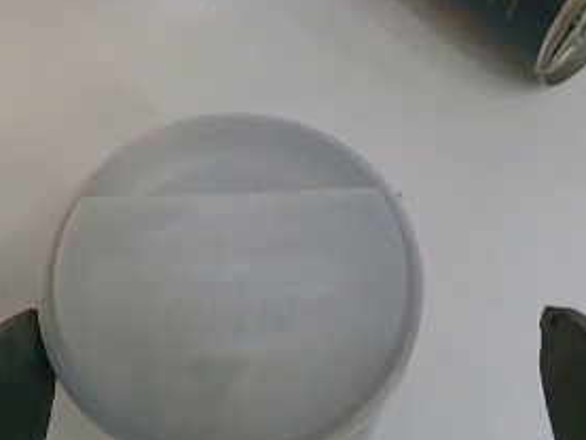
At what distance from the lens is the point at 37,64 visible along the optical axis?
30.7cm

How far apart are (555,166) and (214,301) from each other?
0.189m

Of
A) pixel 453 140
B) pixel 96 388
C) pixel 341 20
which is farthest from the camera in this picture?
pixel 341 20

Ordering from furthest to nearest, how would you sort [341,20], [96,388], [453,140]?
[341,20], [453,140], [96,388]

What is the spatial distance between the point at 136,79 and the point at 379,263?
188 mm

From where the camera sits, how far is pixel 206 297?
5.38 inches

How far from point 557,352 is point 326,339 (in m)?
0.040

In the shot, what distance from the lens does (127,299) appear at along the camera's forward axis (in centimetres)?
13.6

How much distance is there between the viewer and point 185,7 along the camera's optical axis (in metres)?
0.320

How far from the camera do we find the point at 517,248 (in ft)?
0.903

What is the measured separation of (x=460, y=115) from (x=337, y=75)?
1.87 inches

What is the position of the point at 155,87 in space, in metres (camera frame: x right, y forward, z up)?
(-0.050, 0.303, 0.048)

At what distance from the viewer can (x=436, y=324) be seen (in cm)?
26.2

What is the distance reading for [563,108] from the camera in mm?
302

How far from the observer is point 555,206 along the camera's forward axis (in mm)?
283

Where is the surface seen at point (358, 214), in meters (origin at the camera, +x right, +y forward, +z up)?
(0.012, 0.144, 0.001)

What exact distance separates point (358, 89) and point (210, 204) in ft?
0.556

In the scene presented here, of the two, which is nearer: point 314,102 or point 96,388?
point 96,388

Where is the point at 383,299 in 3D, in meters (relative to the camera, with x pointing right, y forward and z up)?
(0.015, 0.137, -0.013)

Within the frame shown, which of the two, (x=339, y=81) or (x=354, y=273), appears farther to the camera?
(x=339, y=81)

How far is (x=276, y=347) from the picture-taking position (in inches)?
5.25

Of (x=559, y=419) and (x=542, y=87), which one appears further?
(x=542, y=87)

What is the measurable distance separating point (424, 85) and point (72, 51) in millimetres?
131
